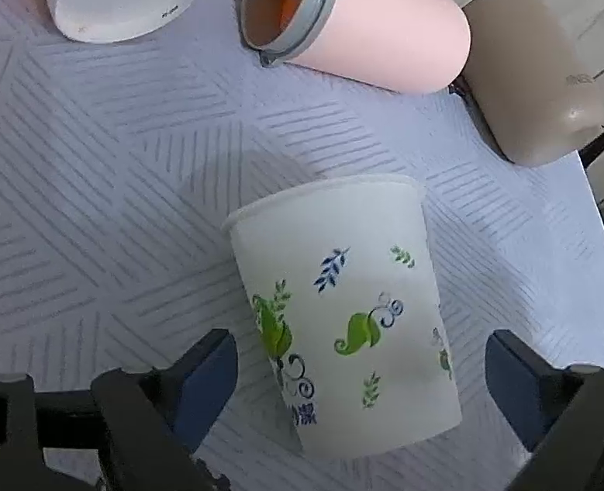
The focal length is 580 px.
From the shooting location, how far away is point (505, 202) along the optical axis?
1.109 feet

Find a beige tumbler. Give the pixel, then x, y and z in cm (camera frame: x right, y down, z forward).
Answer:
(534,67), at (13.9, -10.7, 31.7)

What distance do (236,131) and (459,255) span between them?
5.13 inches

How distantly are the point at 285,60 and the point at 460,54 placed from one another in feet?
0.32

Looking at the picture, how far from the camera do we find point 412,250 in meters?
0.16

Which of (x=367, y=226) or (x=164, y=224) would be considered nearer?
(x=367, y=226)

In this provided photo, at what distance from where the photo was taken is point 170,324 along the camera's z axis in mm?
189

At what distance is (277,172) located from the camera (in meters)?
0.24

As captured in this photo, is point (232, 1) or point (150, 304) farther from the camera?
point (232, 1)

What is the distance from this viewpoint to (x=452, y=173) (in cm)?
31.7

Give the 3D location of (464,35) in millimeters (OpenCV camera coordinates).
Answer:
(86, -112, 286)

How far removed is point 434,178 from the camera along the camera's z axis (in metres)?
0.31

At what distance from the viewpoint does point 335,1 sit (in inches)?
9.08

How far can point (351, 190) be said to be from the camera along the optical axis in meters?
0.16

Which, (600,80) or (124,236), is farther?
(600,80)

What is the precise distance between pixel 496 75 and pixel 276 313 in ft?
0.81

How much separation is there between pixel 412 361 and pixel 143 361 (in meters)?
0.08

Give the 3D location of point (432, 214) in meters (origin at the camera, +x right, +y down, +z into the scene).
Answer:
(0.067, -0.016, 0.291)
